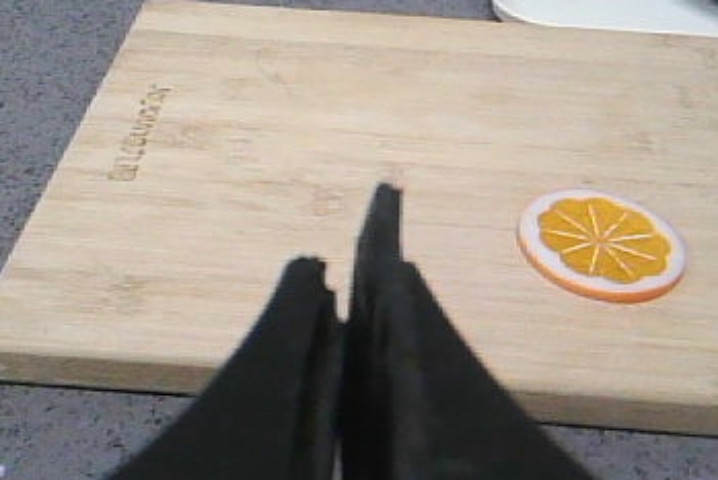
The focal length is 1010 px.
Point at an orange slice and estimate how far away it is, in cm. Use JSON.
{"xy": [595, 242], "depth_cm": 35.7}
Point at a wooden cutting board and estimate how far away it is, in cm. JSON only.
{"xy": [239, 136], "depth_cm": 40.9}
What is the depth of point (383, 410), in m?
0.094
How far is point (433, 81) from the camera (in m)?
0.455
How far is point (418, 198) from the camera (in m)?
0.380
